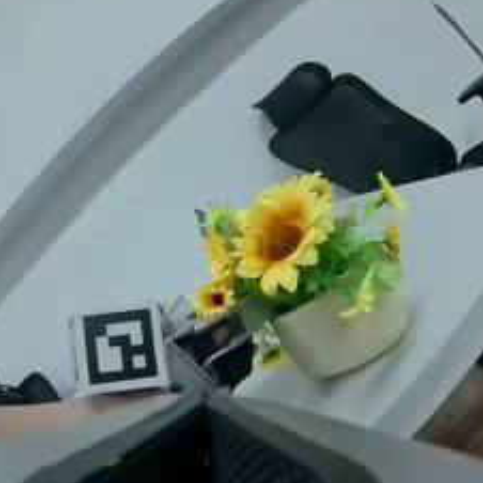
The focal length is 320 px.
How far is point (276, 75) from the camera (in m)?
1.172
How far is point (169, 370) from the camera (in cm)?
22.8
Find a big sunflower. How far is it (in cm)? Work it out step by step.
Location: (287, 223)
Edges: (250, 278), (316, 192)
Span in the image = √((316 − 250)² + (278 − 192)²) = 108 px
True span ≈ 8.7 cm
Depth = focal length × true span / span in the image = 320 × 8.7 / 108 = 25.8 cm
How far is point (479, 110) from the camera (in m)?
1.250
